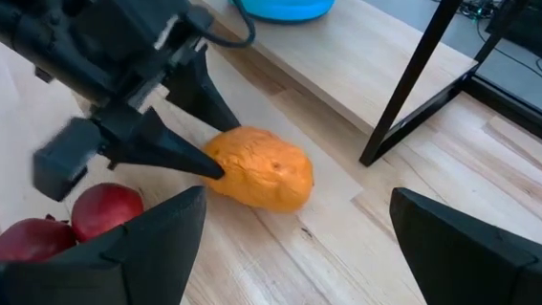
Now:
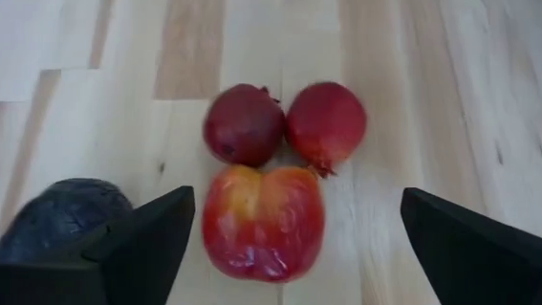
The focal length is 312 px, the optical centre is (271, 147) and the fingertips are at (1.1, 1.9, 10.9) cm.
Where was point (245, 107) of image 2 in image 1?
[28, 234]
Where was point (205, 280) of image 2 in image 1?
out of view
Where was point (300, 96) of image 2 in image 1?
[77, 205]
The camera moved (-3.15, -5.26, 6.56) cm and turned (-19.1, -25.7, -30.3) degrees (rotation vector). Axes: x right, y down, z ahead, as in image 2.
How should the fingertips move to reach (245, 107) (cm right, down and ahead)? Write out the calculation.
In image 1: (28, 234)
Lens distortion: small
Corrected for the turn = (28, 234) rotated by (19.1, 25.7, 30.3) degrees = (213, 47)
Shift in y = 47 - 107 = -60 px
Pixels from centre = 47 - 147 = -100 px
Depth = (focal length * move down - pixels from centre * move ahead) / shift = (312 * (-5.26) - (-100) * 6.56) / (-60) = (-1641.12 - (-656)) / (-60) = -985.12 / (-60) = 16.4 cm
Right of the camera = (x - centre x) * depth / focal length = (245 - 271) * 16.4 / 312 = -1.4 cm
Down from the camera = (y - centre y) * depth / focal length = (107 - 147) * 16.4 / 312 = -2.1 cm
From the fingertips = (right, down, depth) - fingertips = (-1.4, -2.1, 16.4) - (1.1, 1.9, 10.9) = (-2.5, -4.0, 5.5) cm
If I closed now, would that point be between the fingertips? no
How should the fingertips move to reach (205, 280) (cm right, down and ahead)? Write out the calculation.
In image 1: out of view, so can't triangulate
Estimated depth ≈ 17.4 cm
Right of the camera = (x - centre x) * depth / focal length = (205 - 271) * 17.4 / 312 = -3.7 cm
Down from the camera = (y - centre y) * depth / focal length = (280 - 147) * 17.4 / 312 = 7.4 cm
From the fingertips = (right, down, depth) - fingertips = (-3.7, 7.4, 17.4) - (1.1, 1.9, 10.9) = (-4.8, 5.5, 6.5) cm
If I closed now, would that point be between the fingertips? no
